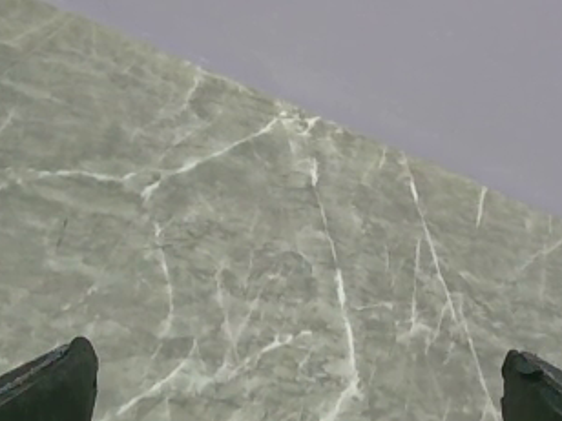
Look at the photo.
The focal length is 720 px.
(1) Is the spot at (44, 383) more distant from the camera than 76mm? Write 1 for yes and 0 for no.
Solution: 1
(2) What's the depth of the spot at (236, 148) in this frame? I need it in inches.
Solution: 21.3in.
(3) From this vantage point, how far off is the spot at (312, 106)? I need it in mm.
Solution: 618mm.
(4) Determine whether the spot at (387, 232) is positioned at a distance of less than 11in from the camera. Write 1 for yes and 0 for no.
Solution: 0
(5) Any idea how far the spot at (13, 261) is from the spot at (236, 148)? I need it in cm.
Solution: 19.9cm.
